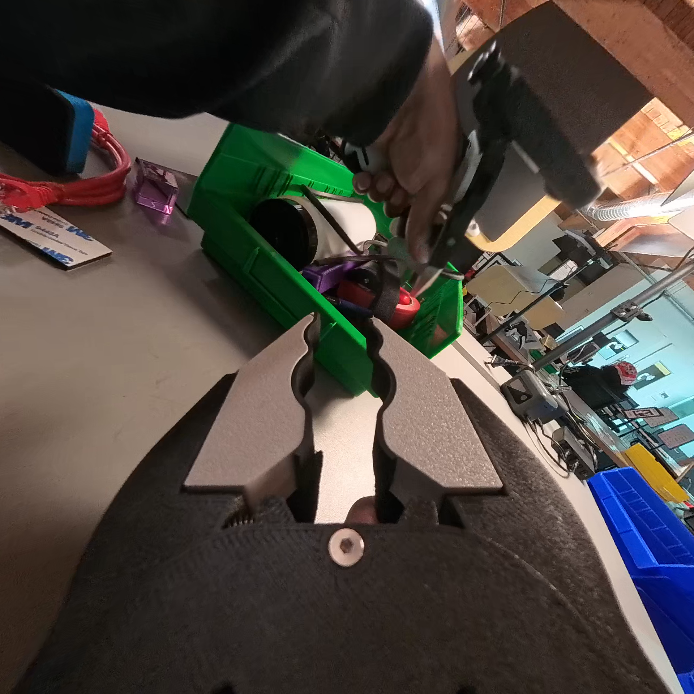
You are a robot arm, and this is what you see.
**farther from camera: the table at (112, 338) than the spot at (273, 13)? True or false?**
true

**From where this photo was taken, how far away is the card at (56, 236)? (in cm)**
16.4cm

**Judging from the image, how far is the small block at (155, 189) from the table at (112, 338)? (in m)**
0.150m

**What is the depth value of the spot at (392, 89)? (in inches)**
6.9in

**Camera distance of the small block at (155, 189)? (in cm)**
23.4cm

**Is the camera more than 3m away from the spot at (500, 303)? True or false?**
false

